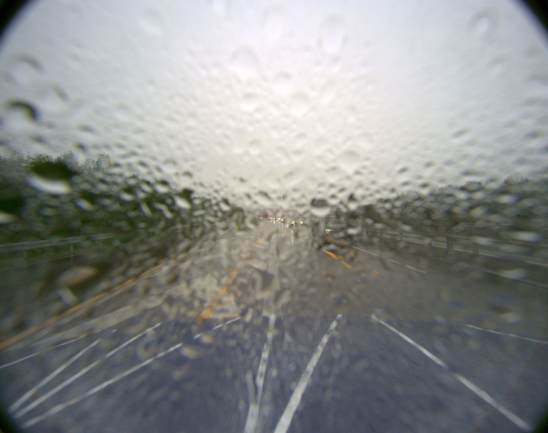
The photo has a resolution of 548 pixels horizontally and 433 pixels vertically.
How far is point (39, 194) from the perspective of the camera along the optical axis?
13266mm

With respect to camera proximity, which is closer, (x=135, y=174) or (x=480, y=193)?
(x=135, y=174)

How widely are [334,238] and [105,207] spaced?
18.9 meters

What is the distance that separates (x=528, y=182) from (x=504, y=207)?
4554 mm

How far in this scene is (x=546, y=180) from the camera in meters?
28.0

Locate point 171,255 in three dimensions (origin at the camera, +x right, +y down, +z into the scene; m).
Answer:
(-4.83, 1.74, 8.99)

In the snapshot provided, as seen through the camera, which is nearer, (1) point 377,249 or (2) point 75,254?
(1) point 377,249

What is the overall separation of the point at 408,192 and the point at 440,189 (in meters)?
10.0

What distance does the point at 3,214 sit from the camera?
9.87 metres

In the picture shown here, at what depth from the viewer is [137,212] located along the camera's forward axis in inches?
809

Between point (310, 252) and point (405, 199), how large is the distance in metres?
59.9

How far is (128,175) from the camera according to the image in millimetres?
24428

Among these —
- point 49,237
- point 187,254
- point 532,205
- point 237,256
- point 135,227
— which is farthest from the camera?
point 532,205

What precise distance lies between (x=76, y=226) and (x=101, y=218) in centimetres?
279

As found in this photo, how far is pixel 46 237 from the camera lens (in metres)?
11.4

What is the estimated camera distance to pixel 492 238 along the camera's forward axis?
37.7 ft

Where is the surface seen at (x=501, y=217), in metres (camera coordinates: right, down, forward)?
(37.80, -0.16, 32.11)

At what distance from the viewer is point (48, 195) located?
11882 mm

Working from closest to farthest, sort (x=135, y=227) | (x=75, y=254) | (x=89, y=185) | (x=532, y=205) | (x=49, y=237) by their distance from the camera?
(x=75, y=254), (x=49, y=237), (x=89, y=185), (x=135, y=227), (x=532, y=205)

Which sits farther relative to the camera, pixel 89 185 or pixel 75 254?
pixel 89 185

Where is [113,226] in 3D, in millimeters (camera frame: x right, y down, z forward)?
(-14419, 744, 17120)

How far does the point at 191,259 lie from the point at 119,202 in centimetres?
1634

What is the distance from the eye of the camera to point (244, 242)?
1296 cm
